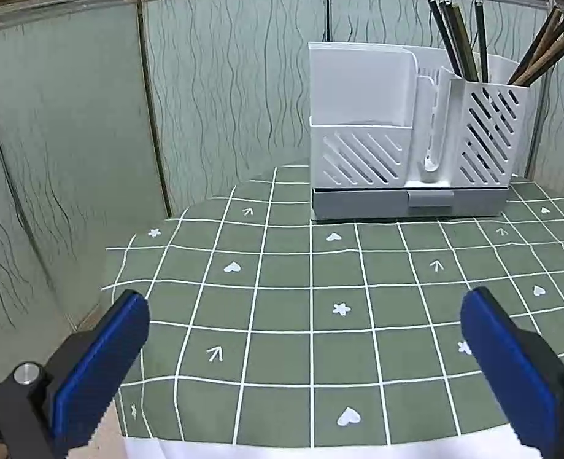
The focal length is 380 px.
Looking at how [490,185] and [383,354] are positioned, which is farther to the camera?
[490,185]

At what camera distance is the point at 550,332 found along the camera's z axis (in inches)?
10.08

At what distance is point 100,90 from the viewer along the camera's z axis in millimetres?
706

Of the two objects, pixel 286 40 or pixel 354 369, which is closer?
pixel 354 369

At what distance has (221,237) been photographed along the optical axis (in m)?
0.396

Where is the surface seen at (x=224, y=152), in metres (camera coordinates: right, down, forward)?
(-0.140, -0.184, 0.889)

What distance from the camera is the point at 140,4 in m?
0.734

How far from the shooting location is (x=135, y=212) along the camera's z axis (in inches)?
36.08

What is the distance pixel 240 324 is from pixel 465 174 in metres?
0.286

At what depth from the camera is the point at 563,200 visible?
0.427 m

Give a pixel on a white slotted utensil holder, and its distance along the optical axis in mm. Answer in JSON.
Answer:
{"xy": [415, 134], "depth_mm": 364}

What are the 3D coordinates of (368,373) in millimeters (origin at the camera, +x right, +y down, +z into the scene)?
(61, 105, 255)

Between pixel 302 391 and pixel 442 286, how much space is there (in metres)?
0.162

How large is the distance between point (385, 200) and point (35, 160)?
1.964ft

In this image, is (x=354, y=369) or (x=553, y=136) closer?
(x=354, y=369)

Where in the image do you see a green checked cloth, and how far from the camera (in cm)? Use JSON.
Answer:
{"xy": [366, 324], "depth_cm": 29.2}

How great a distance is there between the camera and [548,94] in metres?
0.571

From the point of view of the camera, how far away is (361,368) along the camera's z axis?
258mm

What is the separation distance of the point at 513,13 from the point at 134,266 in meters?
0.747
